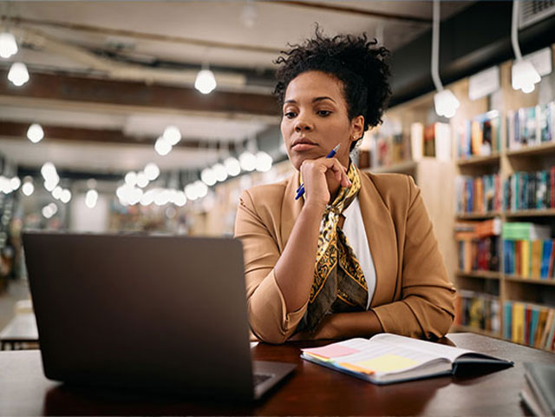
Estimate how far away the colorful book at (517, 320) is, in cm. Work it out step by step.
Edge pixels: (518, 302), (517, 342)
True span ≈ 30.1 cm
Span in pixels = √((518 - 517)² + (342 - 302)²) = 40 px
Focal length ≈ 530 px
Depth = focal length · true span / span in pixels = 530 · 30.1 / 40 = 398.8 cm
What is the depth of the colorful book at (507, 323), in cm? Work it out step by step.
Edge pixels: (507, 301), (507, 340)
True span ≈ 29.1 cm
Span in pixels = 340 - 301 = 39 px
Depth = focal length · true span / span in pixels = 530 · 29.1 / 39 = 395.5 cm
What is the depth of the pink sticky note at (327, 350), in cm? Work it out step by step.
Edge pixels: (302, 353), (358, 350)
True span ≈ 11.4 cm
Span in pixels = √((358 - 302)² + (353 - 350)²) = 56 px
Depth = focal length · true span / span in pixels = 530 · 11.4 / 56 = 107.9 cm
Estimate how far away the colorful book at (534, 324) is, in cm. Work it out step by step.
Edge pixels: (535, 308), (530, 345)
True span ≈ 26.5 cm
Span in pixels = √((535 - 530)² + (345 - 308)²) = 37 px
Depth = focal length · true span / span in pixels = 530 · 26.5 / 37 = 379.6 cm
